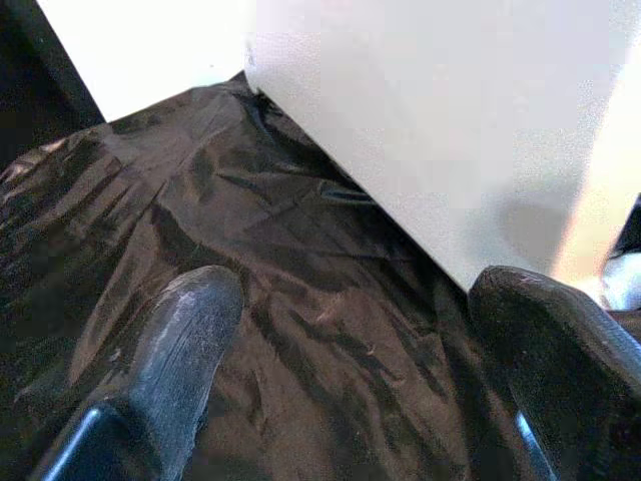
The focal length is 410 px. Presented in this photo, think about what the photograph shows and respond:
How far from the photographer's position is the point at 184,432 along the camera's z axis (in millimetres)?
74

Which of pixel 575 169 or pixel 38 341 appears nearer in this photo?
pixel 575 169

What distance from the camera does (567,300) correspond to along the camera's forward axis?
0.231 ft

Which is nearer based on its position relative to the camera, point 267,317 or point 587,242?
point 587,242

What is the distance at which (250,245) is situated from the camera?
317mm

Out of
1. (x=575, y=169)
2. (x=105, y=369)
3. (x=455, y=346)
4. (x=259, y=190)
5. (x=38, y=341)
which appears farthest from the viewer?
(x=259, y=190)

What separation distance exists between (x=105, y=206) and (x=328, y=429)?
12.40 inches

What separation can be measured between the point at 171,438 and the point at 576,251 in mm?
163

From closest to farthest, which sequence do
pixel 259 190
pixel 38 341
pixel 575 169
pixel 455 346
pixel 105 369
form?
pixel 105 369 → pixel 575 169 → pixel 455 346 → pixel 38 341 → pixel 259 190

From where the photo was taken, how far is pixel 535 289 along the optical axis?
0.08 m

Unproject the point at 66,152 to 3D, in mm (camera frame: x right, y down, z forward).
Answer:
(-322, -110, 505)

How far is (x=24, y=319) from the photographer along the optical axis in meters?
0.31

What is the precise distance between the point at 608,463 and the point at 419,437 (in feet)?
0.50

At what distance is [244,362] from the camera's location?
0.24m

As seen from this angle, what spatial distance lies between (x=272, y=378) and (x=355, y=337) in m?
0.05

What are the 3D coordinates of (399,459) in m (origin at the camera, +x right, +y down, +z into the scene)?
(0.035, 0.104, 0.194)

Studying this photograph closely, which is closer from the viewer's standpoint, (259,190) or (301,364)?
(301,364)

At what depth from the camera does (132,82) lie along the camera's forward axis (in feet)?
2.07

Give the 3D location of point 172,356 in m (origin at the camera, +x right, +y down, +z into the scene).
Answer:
(-0.025, 0.019, 0.068)

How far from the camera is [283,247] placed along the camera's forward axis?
1.015ft

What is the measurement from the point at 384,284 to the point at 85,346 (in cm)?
20.9

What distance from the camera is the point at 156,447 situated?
6.5 centimetres

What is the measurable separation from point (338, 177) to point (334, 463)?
0.23 m
